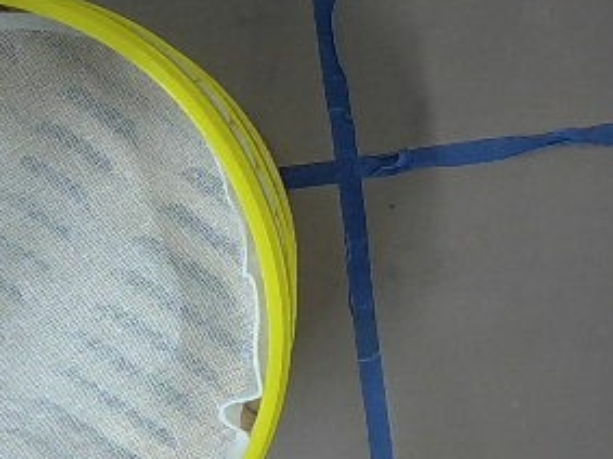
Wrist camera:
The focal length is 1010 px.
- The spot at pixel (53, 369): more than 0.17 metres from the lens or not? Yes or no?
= yes
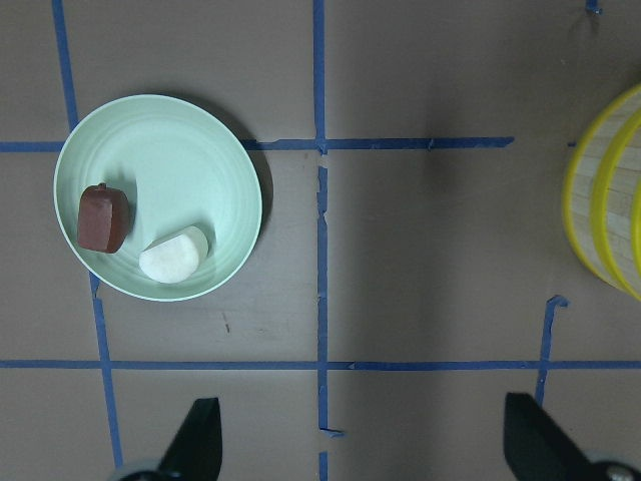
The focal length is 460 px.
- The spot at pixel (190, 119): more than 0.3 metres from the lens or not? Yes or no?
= yes
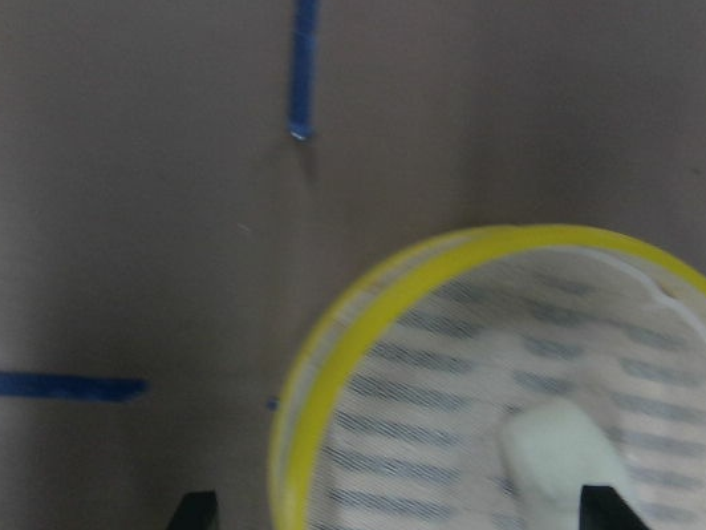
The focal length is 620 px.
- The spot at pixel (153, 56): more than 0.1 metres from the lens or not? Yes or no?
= yes
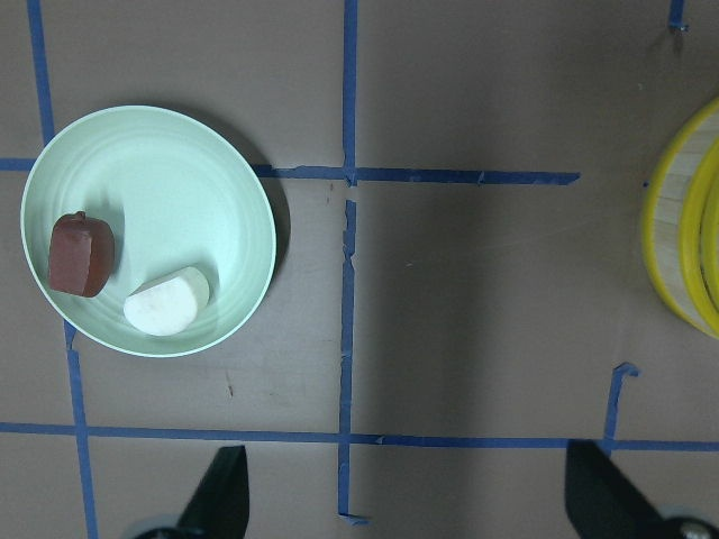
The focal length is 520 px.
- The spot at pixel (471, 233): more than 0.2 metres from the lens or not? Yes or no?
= yes
